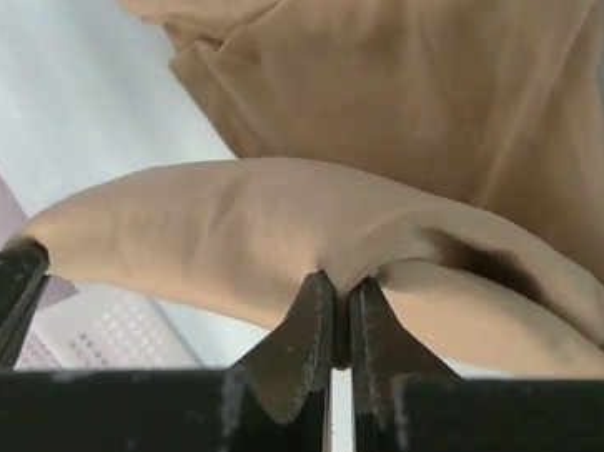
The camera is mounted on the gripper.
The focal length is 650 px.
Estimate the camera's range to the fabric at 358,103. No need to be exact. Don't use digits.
Eleven inches
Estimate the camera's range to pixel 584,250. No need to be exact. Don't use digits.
Ten inches
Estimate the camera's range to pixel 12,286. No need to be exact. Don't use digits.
Twelve inches
